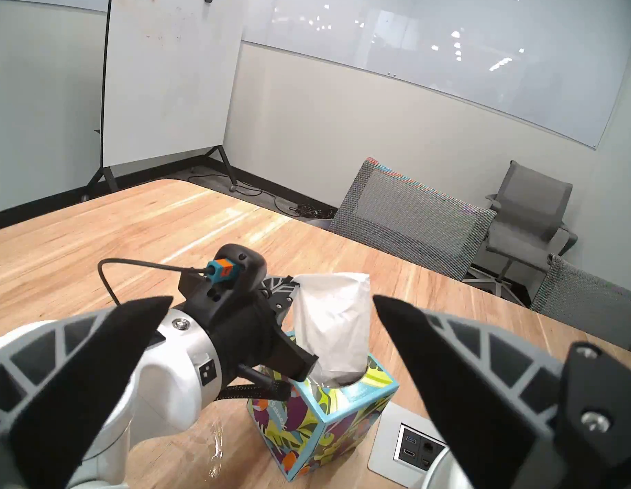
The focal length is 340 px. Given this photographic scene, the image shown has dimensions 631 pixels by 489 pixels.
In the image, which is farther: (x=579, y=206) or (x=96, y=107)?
(x=579, y=206)

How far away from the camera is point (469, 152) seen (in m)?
2.270

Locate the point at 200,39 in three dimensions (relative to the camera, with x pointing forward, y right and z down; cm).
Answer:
(198.7, -75.0, -137.3)

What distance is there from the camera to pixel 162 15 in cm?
163.9

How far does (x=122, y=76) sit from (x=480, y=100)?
87.69 inches

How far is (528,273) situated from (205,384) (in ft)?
9.107

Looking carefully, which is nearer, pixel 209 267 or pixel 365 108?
pixel 209 267

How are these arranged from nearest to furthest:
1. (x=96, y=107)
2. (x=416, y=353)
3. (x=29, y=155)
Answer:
(x=416, y=353), (x=29, y=155), (x=96, y=107)

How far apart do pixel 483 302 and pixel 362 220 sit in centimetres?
45.7

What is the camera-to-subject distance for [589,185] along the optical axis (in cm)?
207.5

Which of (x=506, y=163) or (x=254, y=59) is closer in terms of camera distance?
(x=506, y=163)

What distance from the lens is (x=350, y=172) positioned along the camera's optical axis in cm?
260.5

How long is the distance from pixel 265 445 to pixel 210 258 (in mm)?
396

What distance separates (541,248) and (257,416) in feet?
7.309

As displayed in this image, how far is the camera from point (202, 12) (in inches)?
74.75

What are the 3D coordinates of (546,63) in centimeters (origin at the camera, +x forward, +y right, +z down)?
(191.0, 149.1, -111.1)

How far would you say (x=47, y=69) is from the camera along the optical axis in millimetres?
1425

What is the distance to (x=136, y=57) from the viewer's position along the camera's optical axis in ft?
5.348

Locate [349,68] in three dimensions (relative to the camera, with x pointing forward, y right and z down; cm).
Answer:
(231.9, 26.6, -127.1)

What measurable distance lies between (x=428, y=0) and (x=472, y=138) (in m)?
0.963

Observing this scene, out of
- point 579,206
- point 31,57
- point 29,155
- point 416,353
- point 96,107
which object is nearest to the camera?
point 416,353

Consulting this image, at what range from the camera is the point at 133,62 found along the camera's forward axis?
1.626m

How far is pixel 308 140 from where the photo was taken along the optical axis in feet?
8.580
